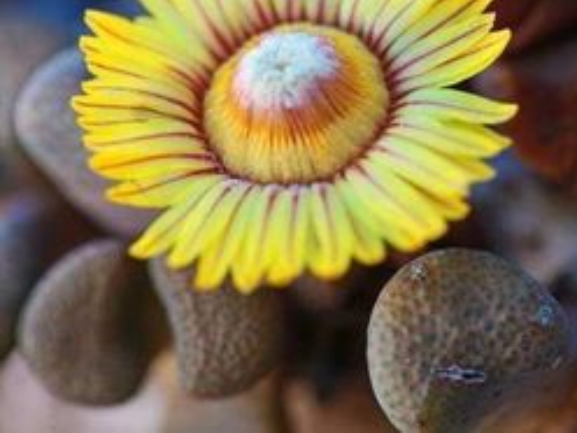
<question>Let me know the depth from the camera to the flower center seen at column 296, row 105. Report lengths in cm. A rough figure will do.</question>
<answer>8</answer>
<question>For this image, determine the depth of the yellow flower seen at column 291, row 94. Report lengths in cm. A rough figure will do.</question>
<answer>9</answer>
